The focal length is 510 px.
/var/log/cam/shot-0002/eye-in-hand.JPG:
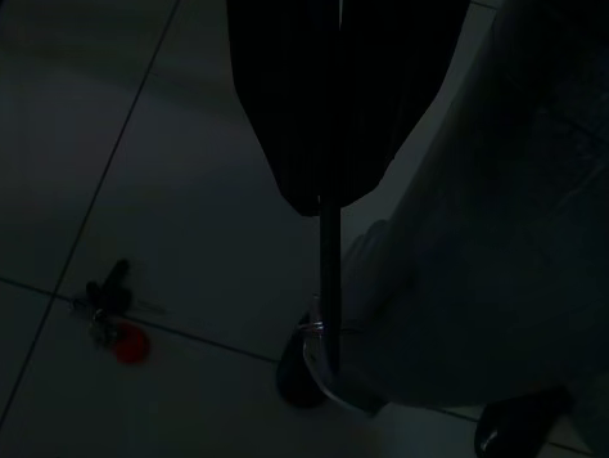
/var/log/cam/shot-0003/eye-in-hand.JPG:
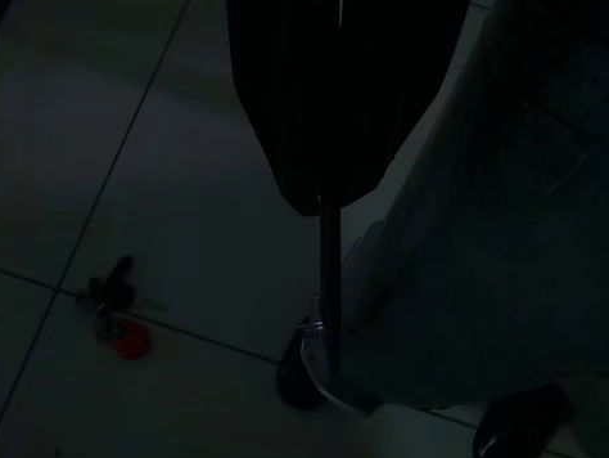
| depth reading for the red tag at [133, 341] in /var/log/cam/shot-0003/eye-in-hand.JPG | 54.4 cm |
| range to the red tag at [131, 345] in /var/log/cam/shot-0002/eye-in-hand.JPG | 54.1 cm |
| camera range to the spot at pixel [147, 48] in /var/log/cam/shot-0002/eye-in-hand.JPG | 69.8 cm |
